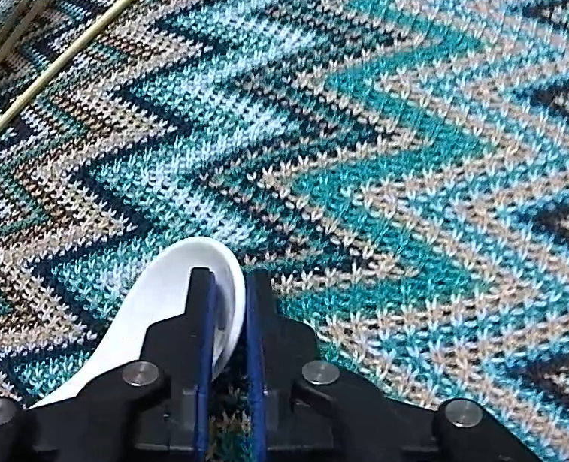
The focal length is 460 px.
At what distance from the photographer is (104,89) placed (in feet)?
0.637

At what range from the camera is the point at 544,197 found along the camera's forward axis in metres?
0.119

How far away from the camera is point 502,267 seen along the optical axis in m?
0.116

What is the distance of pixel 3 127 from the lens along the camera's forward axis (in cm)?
20.6

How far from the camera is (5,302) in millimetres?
159

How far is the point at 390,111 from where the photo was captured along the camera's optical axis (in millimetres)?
145

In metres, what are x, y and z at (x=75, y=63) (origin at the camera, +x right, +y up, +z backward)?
(-0.108, 0.085, -0.211)

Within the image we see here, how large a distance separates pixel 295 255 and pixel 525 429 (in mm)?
81

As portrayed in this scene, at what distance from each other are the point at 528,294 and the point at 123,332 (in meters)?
0.115

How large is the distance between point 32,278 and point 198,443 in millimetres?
124

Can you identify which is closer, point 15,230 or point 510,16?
point 510,16

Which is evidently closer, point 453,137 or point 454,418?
point 454,418

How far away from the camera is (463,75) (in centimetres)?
14.2

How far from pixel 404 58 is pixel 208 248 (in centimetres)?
9.4

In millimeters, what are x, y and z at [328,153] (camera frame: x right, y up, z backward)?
(14, 24, -146)

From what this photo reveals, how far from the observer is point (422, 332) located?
11.5 cm

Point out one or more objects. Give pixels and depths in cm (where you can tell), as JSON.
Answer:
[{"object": "worktop", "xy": [480, 119], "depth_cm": 13.5}, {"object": "white spoon", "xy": [177, 291]}]
